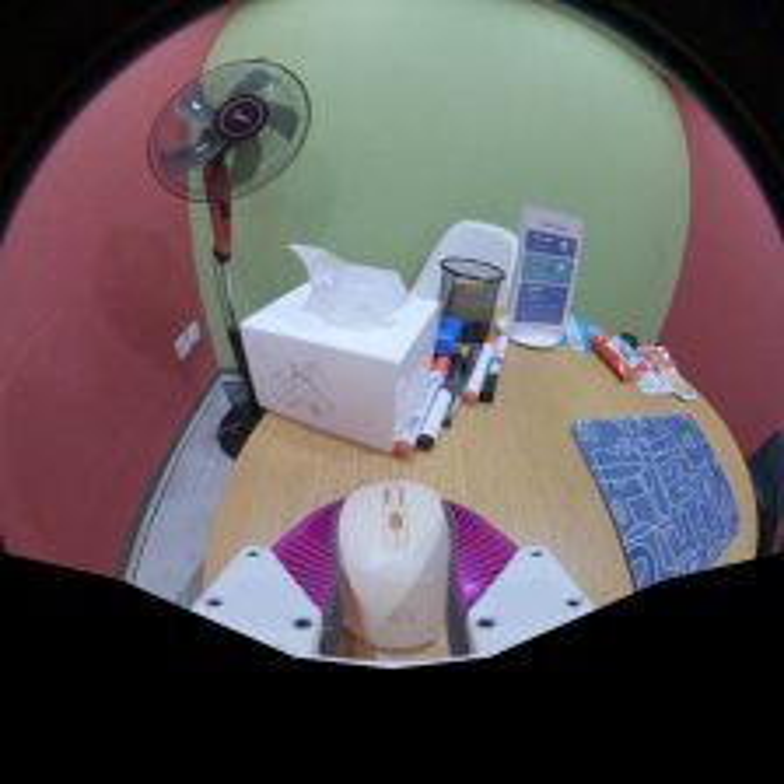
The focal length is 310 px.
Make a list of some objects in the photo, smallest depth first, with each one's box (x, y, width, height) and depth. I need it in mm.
white tissue box: [242, 284, 196, 168], 231 mm
marker pen: [392, 357, 60, 101], 253 mm
marker pen: [416, 354, 42, 98], 262 mm
marker pen: [462, 332, 35, 74], 309 mm
marker pen: [480, 336, 28, 66], 309 mm
black mesh pen holder: [441, 256, 63, 87], 357 mm
red snack packet: [588, 332, 63, 50], 367 mm
white chair: [410, 220, 108, 88], 798 mm

